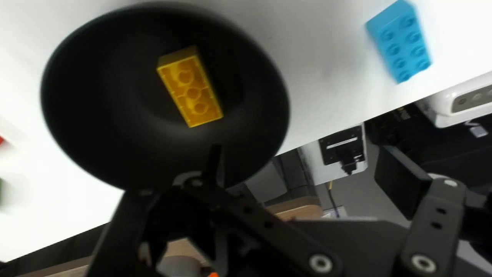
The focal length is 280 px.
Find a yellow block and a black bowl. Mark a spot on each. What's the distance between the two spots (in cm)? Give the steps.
Yellow block: pixel (191, 91), depth ≈ 21.6 cm
Black bowl: pixel (123, 108), depth ≈ 25.0 cm
Gap in the image plane ≈ 6.8 cm
Depth gap = 25.0 - 21.6 = 3.4 cm
Straight-line distance = √(gap in the image plane² + depth gap²) = √(6.8² + 3.4²) = 7.6 cm
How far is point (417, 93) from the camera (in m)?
0.287
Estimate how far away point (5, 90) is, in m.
0.243
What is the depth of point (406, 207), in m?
0.132
